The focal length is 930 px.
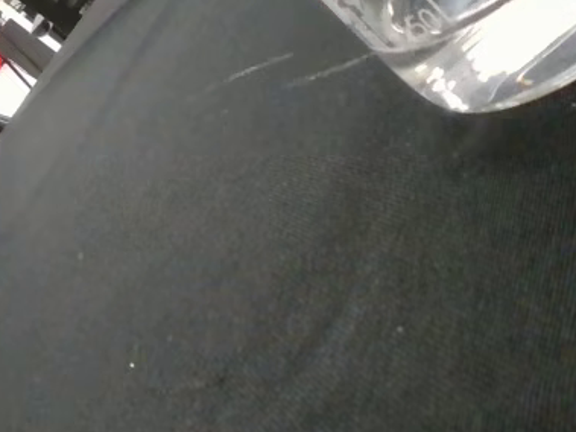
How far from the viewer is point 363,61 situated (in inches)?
7.86

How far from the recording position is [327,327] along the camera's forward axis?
140 mm

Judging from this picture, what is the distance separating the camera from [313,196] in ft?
0.571

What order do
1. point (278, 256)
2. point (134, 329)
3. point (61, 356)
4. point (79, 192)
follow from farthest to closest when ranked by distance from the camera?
point (79, 192) → point (61, 356) → point (134, 329) → point (278, 256)

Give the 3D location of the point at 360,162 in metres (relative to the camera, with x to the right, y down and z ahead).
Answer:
(0.013, -0.010, 0.169)

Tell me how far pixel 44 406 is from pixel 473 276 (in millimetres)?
128

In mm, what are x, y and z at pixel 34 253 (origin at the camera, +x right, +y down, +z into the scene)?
(-89, 13, 324)

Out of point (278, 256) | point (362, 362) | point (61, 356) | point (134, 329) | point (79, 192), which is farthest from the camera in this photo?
point (79, 192)

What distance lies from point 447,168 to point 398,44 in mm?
20

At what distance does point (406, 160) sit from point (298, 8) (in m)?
0.123

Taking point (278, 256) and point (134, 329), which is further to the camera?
point (134, 329)

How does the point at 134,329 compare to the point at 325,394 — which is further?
the point at 134,329

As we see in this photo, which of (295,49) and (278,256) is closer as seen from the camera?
(278,256)

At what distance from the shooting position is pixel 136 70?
401 millimetres

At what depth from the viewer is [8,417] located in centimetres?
22.8

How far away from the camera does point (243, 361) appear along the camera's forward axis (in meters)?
0.153

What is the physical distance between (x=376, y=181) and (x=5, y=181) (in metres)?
0.364

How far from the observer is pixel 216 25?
33.5cm

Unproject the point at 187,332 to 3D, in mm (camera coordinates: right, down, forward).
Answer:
(-19, 23, 179)

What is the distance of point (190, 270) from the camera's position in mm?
198

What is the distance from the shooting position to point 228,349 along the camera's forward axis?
160mm

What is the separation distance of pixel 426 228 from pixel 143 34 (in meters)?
0.333

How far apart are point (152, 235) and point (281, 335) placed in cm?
9.3
